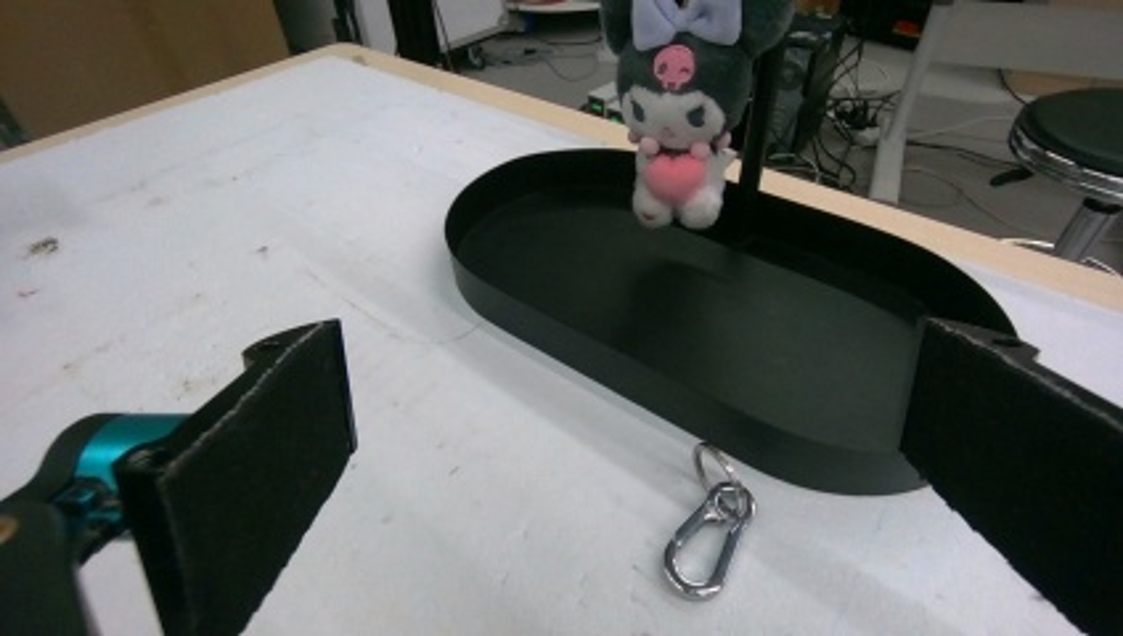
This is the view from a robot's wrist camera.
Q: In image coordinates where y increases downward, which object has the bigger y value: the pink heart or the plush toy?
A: the pink heart
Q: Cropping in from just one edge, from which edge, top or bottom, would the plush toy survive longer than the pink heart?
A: bottom
